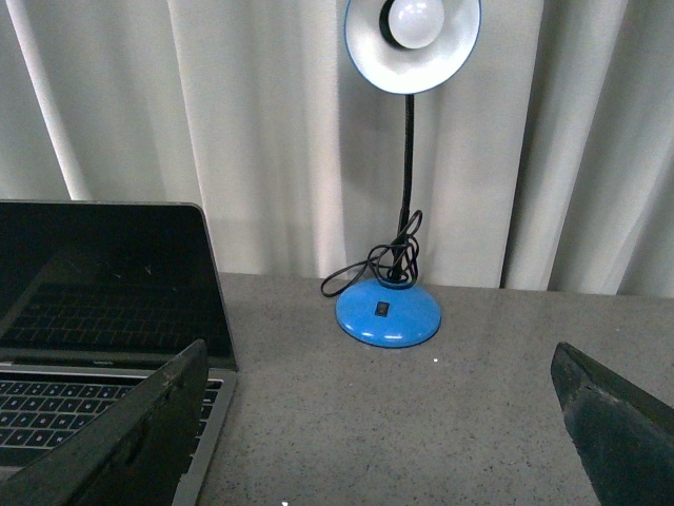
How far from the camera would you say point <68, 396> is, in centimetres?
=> 43.2 cm
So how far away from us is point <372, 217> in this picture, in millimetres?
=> 612 mm
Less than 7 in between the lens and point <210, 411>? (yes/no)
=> no
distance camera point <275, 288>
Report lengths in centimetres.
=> 61.7 cm
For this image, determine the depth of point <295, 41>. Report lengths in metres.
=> 0.498 m
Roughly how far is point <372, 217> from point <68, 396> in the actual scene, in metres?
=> 0.427 m
